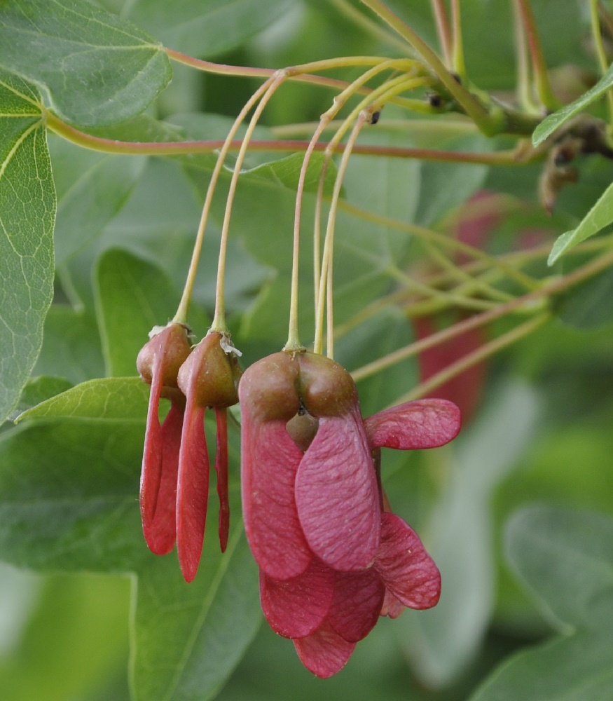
Input: Give me the range from the camera to the long slender stalk at pixel (x=276, y=146).
Output: Somewhere near 14.2 cm.
Input: Give me the range from the camera to the pink winged seed at pixel (x=192, y=491).
Output: Somewhere near 11.5 cm.
Input: Give me the range from the camera to pixel (x=424, y=216).
Output: Somewhere near 17.9 cm.
Input: Give me the range from the camera to pixel (x=85, y=345).
Output: Somewhere near 17.5 cm.
Input: Give me the range from the camera to pixel (x=521, y=128).
Output: Somewhere near 14.7 cm.
Input: Give me the range from the camera to pixel (x=265, y=500).
Output: Somewhere near 11.3 cm.
